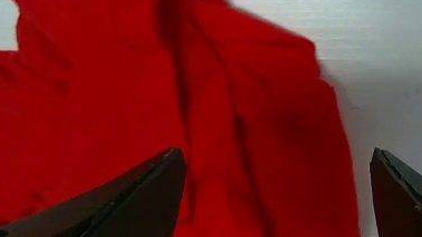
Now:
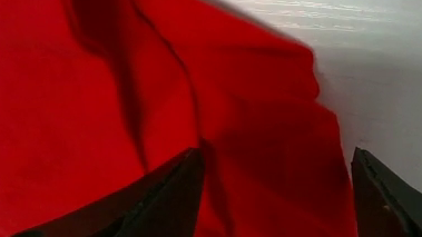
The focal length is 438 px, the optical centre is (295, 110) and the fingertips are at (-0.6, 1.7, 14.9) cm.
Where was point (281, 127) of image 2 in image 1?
[294, 100]
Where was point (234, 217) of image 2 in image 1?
[257, 177]
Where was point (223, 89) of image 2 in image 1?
[250, 74]
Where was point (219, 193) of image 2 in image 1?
[246, 158]
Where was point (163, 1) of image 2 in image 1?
[208, 12]
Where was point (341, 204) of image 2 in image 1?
[341, 159]
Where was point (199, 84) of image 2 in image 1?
[232, 72]
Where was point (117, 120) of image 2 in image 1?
[171, 101]
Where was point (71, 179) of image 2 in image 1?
[131, 154]
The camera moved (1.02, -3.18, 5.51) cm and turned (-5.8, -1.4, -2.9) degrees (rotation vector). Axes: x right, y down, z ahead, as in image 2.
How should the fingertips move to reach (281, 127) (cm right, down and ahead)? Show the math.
Match in image 1: (294, 100)
Lens distortion: small
With the camera's turn undone = (294, 100) rotated by (5.8, 1.4, 2.9) degrees = (306, 56)
Shift in y = 56 - 127 = -71 px
Pixels from centre = 56 - 110 = -54 px
Depth = (focal length * move down - pixels from centre * move ahead) / shift = (438 * (-3.18) - (-54) * 5.51) / (-71) = (-1392.84 - (-297.54)) / (-71) = -1095.3 / (-71) = 15.4 cm
Right of the camera = (x - centre x) * depth / focal length = (281 - 295) * 15.4 / 438 = -0.5 cm
Down from the camera = (y - centre y) * depth / focal length = (127 - 110) * 15.4 / 438 = 0.6 cm
From the fingertips = (right, down, depth) - fingertips = (-0.5, 0.6, 15.4) - (-0.6, 1.7, 14.9) = (0.1, -1.1, 0.5) cm
Is that point where the fingertips would close? maybe
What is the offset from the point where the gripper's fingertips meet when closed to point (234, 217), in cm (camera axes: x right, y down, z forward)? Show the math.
Match in image 1: (257, 177)
Lens distortion: small
With the camera's turn undone = (257, 177) rotated by (5.8, 1.4, 2.9) degrees = (266, 130)
Shift in y = 130 - 217 = -87 px
Pixels from centre = 130 - 110 = 20 px
Depth = (focal length * move down - pixels from centre * move ahead) / shift = (438 * (-3.18) - 20 * 5.51) / (-87) = (-1392.84 - 110.2) / (-87) = -1503.04 / (-87) = 17.3 cm
Right of the camera = (x - centre x) * depth / focal length = (234 - 295) * 17.3 / 438 = -2.4 cm
Down from the camera = (y - centre y) * depth / focal length = (217 - 110) * 17.3 / 438 = 4.2 cm
From the fingertips = (right, down, depth) - fingertips = (-2.4, 4.2, 17.3) - (-0.6, 1.7, 14.9) = (-1.8, 2.5, 2.4) cm
Is that point where the fingertips would close? no
